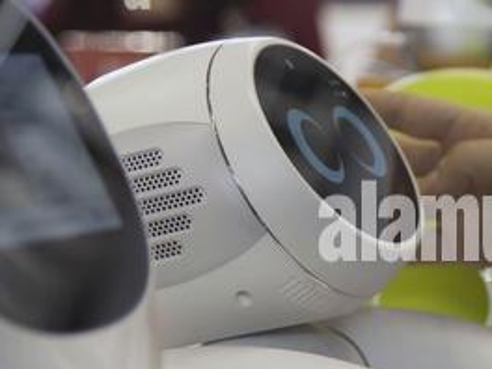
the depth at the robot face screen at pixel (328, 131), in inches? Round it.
Close to 34 in.
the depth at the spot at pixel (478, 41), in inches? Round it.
Close to 48 in.
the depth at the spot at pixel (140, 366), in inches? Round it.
Close to 28 in.
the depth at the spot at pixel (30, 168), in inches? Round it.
Close to 27 in.
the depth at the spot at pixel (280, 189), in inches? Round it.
Close to 33 in.
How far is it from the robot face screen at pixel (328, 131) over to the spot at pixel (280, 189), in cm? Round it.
About 4 cm apart.
